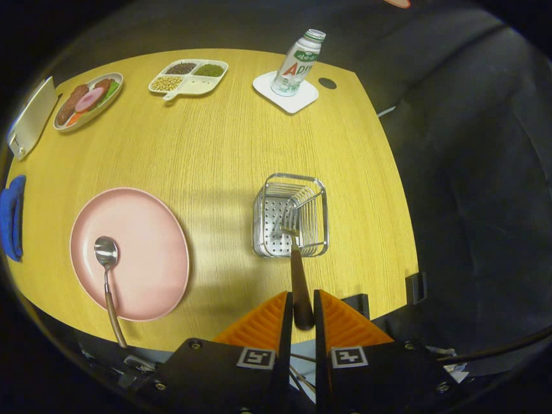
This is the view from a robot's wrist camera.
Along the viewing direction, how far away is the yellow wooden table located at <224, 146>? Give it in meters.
0.345
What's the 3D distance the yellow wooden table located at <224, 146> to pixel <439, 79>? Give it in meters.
0.737
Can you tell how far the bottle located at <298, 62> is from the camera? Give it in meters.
0.307
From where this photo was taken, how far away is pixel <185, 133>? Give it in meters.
0.330
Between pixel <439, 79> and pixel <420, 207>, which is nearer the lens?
pixel <439, 79>
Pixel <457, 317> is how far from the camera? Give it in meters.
0.471
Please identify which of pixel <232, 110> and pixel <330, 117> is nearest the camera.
pixel <232, 110>
